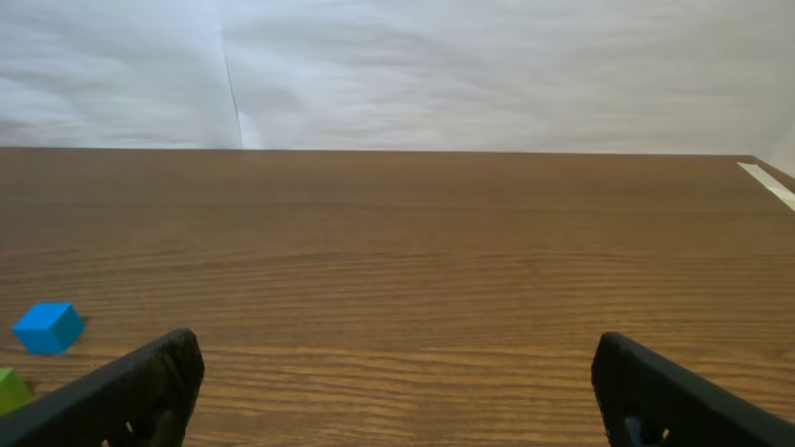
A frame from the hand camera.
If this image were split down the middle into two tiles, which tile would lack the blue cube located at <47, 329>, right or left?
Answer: Right.
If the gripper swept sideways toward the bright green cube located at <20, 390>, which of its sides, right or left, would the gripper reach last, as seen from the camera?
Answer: Left.
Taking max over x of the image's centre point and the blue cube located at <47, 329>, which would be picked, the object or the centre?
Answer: The centre.
